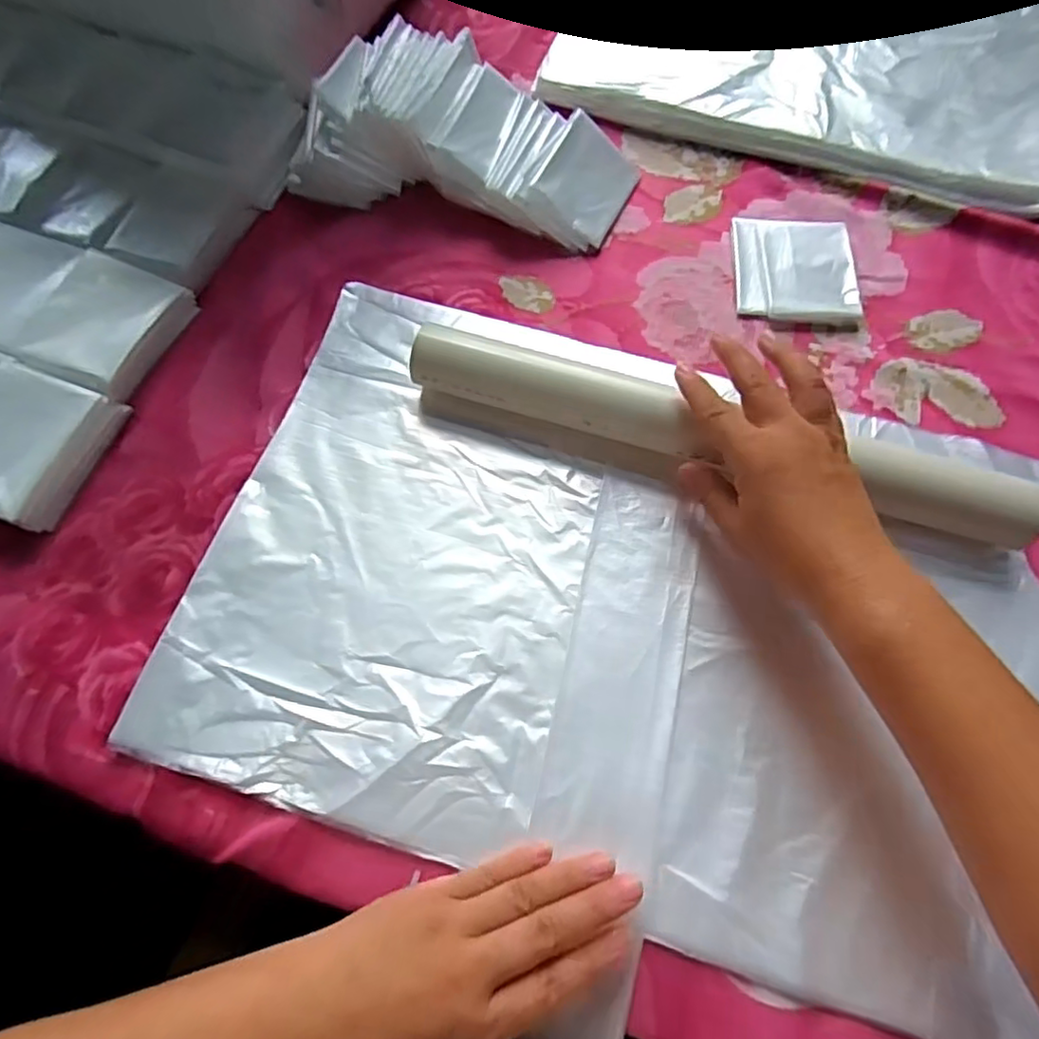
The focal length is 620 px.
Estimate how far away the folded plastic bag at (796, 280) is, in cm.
43.8
